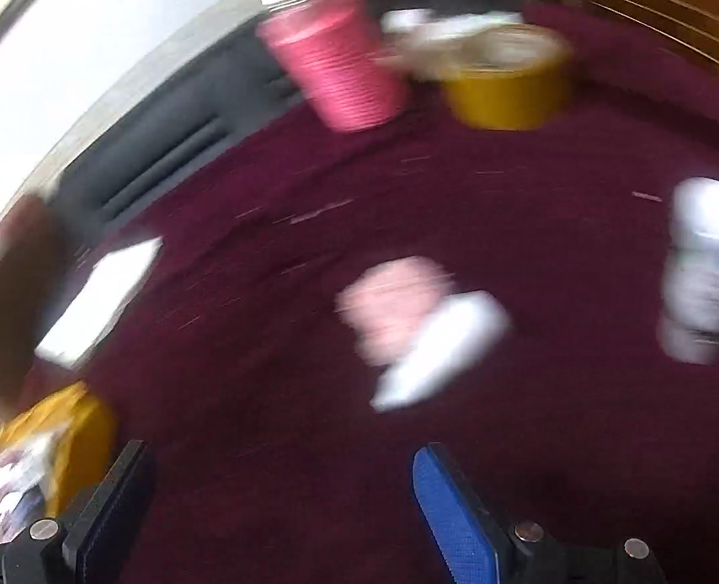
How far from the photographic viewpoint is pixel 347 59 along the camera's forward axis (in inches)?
13.42

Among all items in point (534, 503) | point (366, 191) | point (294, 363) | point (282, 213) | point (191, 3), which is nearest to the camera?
point (534, 503)

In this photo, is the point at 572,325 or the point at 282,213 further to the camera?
the point at 282,213

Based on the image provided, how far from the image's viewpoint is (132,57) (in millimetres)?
1235

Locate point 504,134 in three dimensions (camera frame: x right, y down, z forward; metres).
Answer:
(0.121, -0.128, 0.301)

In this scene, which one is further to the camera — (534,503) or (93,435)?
(93,435)

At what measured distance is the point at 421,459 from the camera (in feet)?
0.36

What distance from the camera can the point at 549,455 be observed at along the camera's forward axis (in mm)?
154

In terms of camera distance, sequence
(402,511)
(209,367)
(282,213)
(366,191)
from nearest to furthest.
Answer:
(402,511)
(209,367)
(366,191)
(282,213)

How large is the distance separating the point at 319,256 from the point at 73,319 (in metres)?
0.39

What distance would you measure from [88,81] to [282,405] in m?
1.71

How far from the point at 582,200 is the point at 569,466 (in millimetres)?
162

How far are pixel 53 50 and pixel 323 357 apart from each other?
1765mm

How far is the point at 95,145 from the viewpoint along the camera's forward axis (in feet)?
4.26

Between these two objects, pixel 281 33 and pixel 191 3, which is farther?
pixel 191 3

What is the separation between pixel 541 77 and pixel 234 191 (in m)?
0.35

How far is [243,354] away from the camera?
276 millimetres

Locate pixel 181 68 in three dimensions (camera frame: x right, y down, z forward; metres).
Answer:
(-0.597, -0.840, 1.232)

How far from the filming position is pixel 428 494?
0.10m

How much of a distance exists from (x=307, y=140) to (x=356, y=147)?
0.09m

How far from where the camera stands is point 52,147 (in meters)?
1.36

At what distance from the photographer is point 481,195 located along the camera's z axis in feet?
0.89

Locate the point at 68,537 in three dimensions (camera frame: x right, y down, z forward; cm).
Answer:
(-5.7, 4.9, 5.5)
